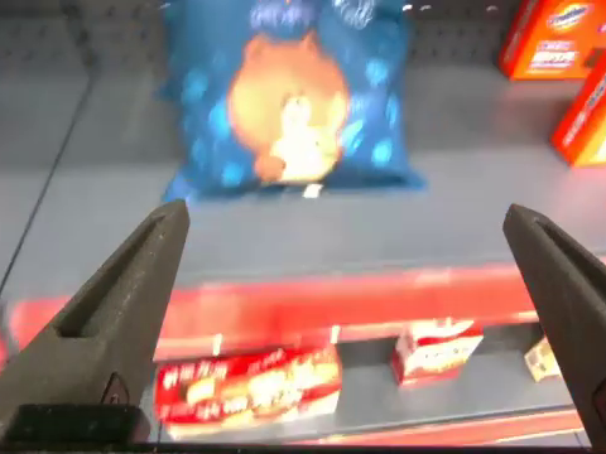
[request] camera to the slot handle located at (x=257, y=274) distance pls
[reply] Slot handle not visible
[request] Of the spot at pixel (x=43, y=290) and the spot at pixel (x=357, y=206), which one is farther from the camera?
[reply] The spot at pixel (x=357, y=206)
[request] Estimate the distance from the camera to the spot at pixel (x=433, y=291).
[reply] Approx. 28.7 cm
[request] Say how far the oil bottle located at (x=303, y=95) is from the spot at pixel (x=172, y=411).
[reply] Not found
